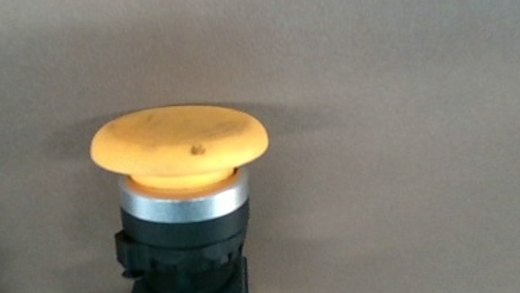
Compute the real length of the yellow button at (183, 147). Measure in mm. Digits only.
=> 39
